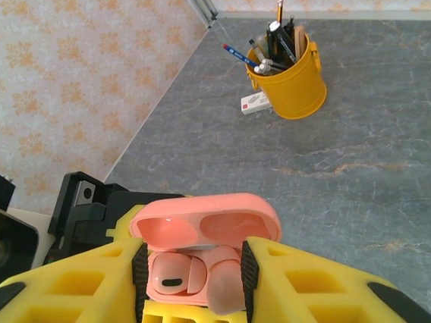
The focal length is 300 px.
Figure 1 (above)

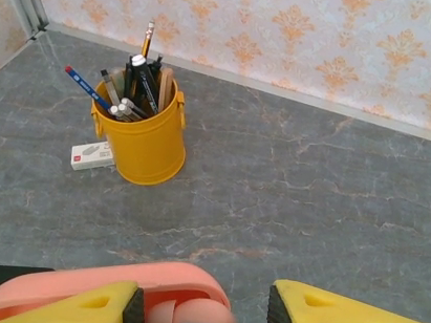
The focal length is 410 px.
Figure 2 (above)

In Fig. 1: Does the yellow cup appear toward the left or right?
Right.
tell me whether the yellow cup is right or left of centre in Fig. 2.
Left.
